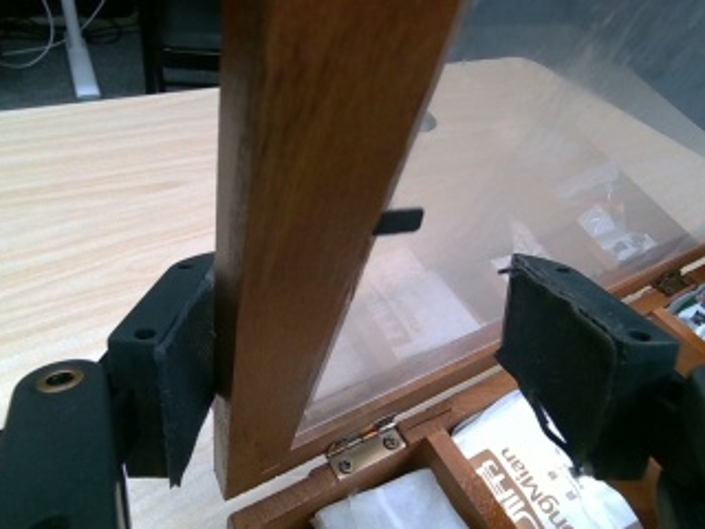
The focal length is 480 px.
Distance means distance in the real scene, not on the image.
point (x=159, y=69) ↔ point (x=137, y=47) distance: 91.8 centimetres.
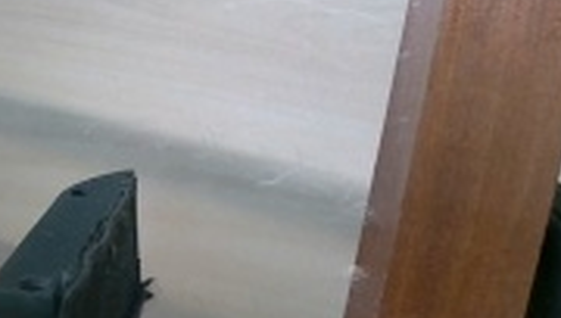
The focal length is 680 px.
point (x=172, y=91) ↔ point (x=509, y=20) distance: 16.0 centimetres.
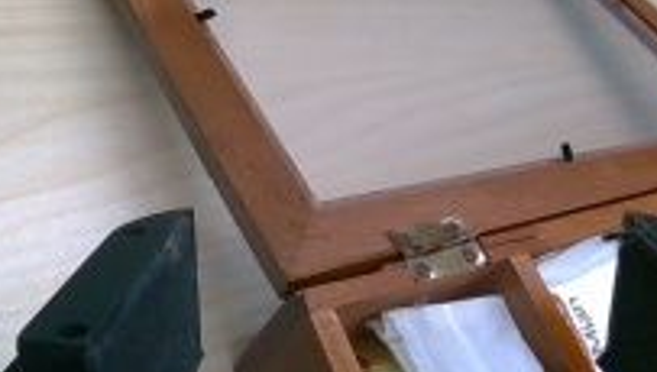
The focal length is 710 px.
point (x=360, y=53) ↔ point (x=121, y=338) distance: 22.6 centimetres.
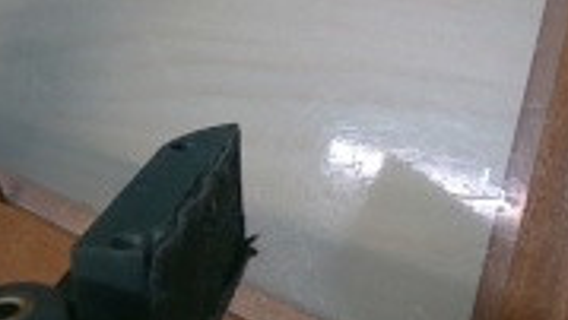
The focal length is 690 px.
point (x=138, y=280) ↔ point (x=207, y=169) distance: 2.1 centimetres.
